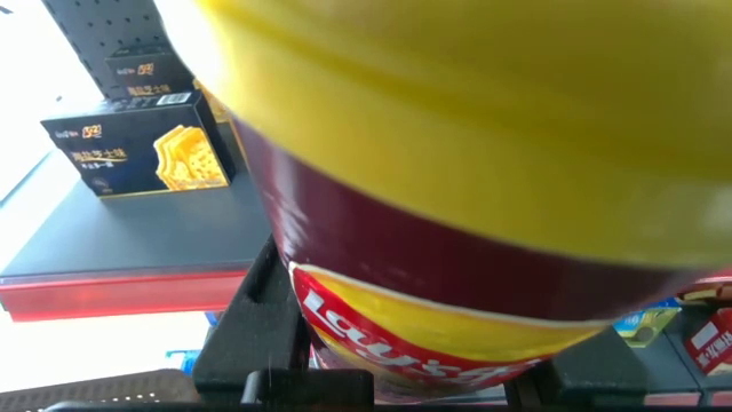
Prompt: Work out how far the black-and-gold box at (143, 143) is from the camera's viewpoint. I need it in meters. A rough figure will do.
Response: 0.38 m.

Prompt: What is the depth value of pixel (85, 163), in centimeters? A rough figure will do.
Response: 39 cm.

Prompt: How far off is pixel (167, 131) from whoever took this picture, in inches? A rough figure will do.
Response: 14 in.

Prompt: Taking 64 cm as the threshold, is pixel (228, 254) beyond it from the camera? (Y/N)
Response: N.

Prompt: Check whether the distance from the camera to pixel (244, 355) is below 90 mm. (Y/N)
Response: Y.

